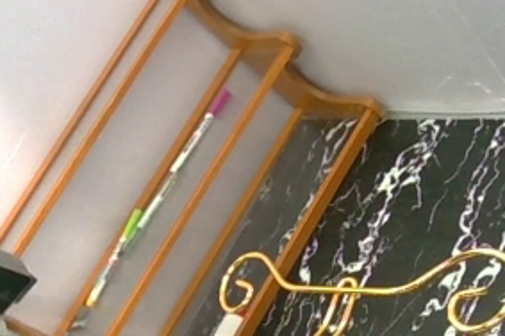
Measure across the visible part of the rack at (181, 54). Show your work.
Real size ≈ 33.3 cm
Edges: (67, 125), (293, 265)
Size in pixels = √((293 - 67)² + (265 - 125)²) = 266 px
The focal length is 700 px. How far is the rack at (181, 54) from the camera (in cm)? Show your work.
Distance = focal length · real size / size in pixels = 700 · 33.3 / 266 = 87.6 cm
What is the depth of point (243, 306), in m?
0.913
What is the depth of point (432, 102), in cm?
85.9
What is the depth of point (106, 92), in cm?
88.9
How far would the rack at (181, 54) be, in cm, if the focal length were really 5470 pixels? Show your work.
Distance = focal length · real size / size in pixels = 5470 · 33.3 / 266 = 684.8 cm
